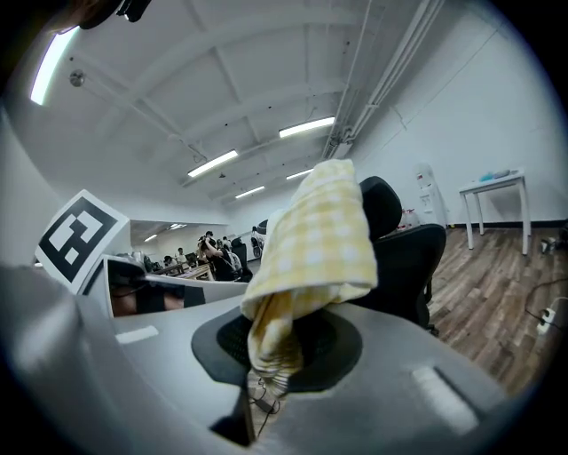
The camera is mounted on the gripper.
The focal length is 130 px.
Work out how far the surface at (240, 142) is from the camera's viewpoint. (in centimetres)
About 315.6 centimetres
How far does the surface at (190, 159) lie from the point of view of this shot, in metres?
About 2.871 metres
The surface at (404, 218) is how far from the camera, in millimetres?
About 2294 millimetres
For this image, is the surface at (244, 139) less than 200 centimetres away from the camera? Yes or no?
No
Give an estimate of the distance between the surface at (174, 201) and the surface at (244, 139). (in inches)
About 102.6 inches
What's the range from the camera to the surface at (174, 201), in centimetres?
About 319.7 centimetres
